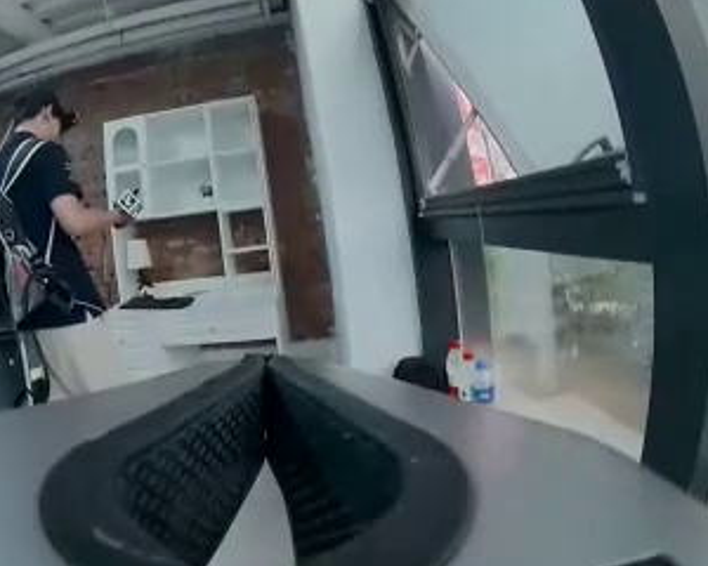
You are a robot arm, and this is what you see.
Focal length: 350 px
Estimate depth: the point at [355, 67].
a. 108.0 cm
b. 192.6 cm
a
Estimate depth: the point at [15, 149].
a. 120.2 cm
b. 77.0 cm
b
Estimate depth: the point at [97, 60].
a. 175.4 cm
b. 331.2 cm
a
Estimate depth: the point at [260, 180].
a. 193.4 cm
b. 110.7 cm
a
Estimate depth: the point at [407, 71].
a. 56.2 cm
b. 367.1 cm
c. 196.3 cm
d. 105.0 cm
d
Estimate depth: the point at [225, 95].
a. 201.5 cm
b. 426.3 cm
a
